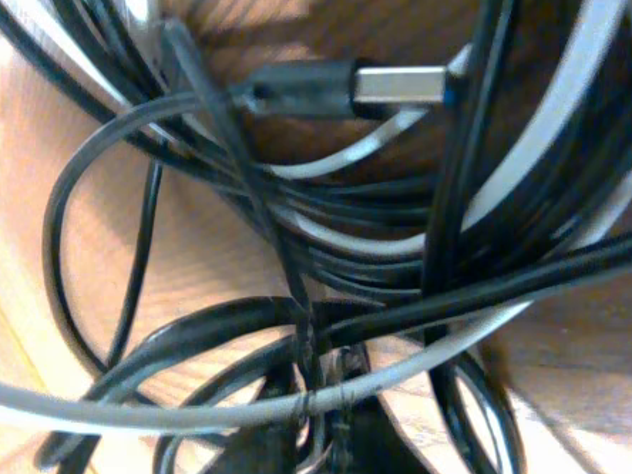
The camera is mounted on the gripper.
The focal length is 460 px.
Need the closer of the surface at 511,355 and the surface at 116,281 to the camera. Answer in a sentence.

For the surface at 511,355 versus the surface at 116,281, closer to the camera is the surface at 511,355.

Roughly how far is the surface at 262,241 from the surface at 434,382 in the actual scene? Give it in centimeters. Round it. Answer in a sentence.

From the surface at 262,241 to the surface at 434,382 it is 6 cm.

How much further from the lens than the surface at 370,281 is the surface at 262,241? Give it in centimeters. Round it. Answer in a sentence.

The surface at 262,241 sits deeper in the scene than the surface at 370,281, by 3 cm.

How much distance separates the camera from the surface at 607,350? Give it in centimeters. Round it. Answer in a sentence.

In this image, the depth of the surface at 607,350 is roughly 7 cm.

